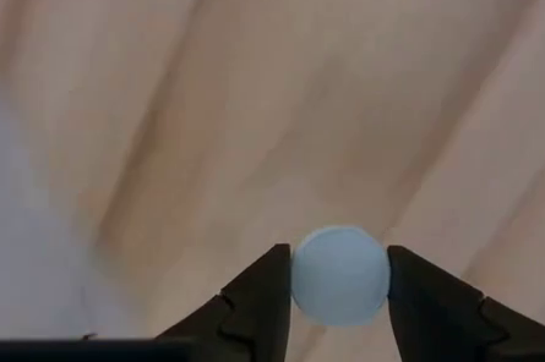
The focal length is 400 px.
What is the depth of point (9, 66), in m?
0.202
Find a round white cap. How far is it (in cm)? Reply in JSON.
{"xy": [303, 278], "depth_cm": 11.0}
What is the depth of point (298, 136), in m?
0.205
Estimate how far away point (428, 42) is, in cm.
19.0
